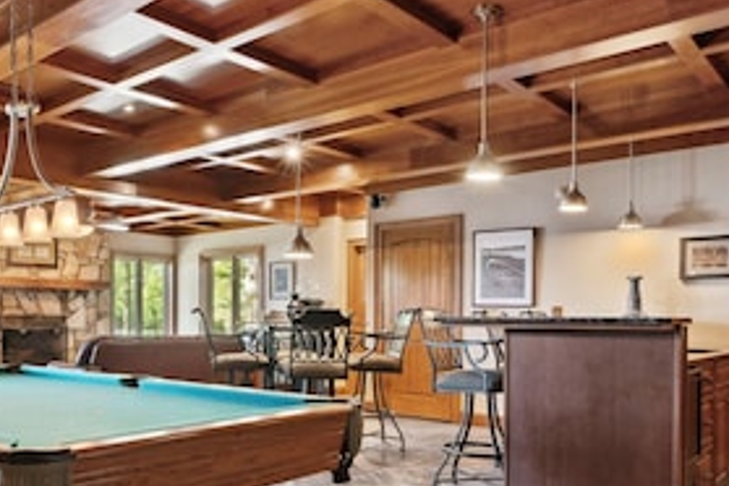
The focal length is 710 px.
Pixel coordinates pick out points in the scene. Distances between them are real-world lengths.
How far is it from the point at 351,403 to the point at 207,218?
24.3 ft

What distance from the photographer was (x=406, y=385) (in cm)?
770

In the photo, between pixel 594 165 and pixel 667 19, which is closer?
pixel 667 19

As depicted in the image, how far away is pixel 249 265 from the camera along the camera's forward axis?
34.6 feet

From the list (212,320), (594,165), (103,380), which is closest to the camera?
(103,380)

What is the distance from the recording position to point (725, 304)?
6178 millimetres

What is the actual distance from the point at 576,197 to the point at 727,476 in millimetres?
2095

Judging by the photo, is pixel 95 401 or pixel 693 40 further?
pixel 693 40

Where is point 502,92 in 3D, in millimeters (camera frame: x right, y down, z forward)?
(857, -992, 5244)

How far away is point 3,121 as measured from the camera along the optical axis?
5335 millimetres

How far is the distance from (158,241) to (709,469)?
8.73m

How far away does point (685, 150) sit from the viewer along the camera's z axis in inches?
254

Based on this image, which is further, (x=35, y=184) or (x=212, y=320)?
(x=212, y=320)

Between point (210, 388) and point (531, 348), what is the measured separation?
192cm

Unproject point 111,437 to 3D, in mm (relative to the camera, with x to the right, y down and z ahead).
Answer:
(-670, 512, 1724)

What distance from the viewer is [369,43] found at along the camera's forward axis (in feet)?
14.4

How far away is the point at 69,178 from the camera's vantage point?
6040 millimetres

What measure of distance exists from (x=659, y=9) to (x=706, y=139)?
2953mm

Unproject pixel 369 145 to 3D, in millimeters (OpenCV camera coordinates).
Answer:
(-31, -875, 6753)

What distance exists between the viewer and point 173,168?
7165 mm

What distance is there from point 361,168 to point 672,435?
162 inches

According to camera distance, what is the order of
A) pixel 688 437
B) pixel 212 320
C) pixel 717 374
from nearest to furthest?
1. pixel 688 437
2. pixel 717 374
3. pixel 212 320

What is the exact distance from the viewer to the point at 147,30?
3.76 m
